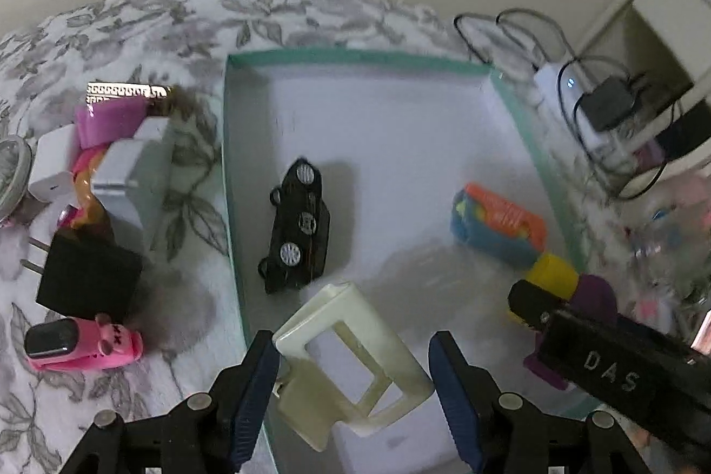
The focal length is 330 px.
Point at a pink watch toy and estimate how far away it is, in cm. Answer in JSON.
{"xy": [81, 343], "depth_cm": 10.4}
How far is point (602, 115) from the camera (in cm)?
25.5
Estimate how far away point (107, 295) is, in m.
0.125
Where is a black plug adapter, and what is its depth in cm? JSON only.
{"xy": [87, 275], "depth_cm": 11.7}
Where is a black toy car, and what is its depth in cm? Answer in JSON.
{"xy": [298, 227], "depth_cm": 15.6}
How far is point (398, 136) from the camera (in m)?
0.228
